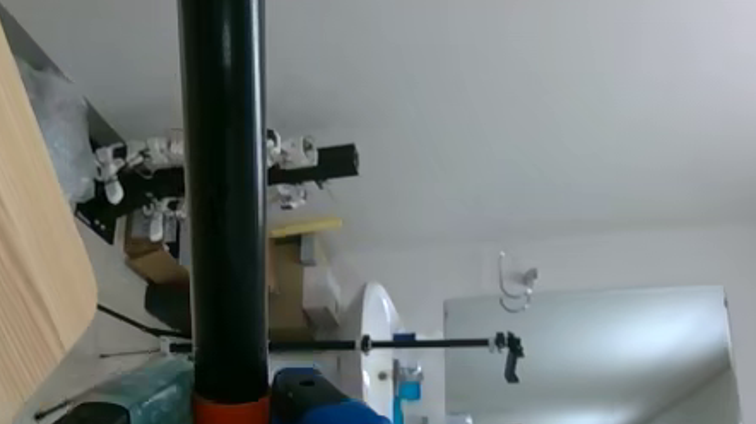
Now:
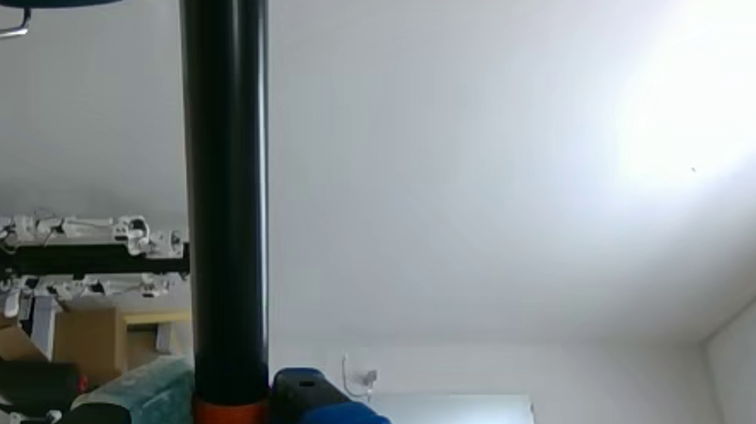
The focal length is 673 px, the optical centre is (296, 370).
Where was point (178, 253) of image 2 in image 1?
[313, 161]
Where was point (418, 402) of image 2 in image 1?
[588, 298]
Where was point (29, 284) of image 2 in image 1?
[171, 206]
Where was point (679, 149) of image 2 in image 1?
out of view
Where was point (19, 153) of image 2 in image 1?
[146, 73]
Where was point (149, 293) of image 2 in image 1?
[287, 204]
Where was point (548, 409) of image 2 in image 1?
[745, 300]
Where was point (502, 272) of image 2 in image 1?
[686, 143]
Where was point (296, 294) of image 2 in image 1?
[444, 191]
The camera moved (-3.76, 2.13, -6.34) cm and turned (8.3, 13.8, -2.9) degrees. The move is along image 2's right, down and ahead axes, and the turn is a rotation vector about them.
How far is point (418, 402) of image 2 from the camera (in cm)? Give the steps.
Match in image 1: (588, 298)
Lens distortion: small
Without the rotation = (588, 298) rotated by (-8.3, -13.8, 2.9) degrees = (410, 408)
Shift in x = 410 - 418 = -8 px, too small to triangulate
Depth: about 250.9 cm
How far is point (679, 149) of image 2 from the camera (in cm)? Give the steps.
Match in image 1: out of view, so can't triangulate
Depth: about 158.2 cm
